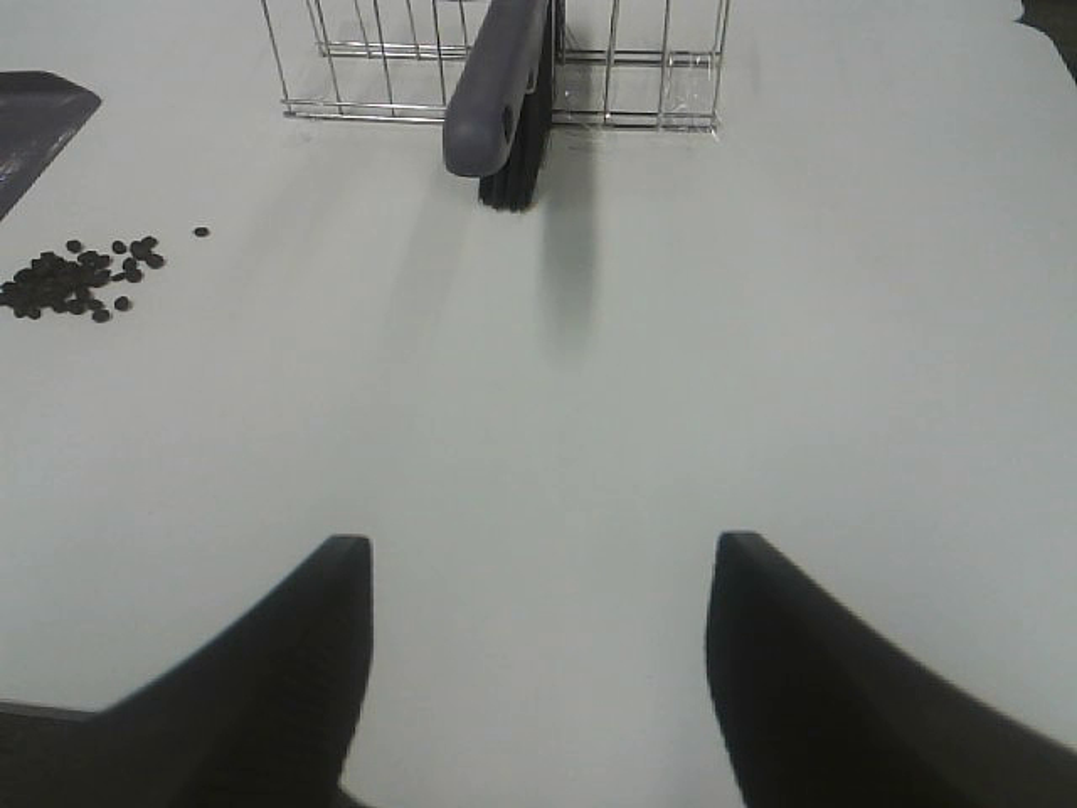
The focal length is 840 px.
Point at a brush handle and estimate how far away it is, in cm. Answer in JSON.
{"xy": [502, 63], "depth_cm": 37.1}
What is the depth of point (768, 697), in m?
0.097
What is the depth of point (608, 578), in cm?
36.5
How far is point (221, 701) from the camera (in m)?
0.075
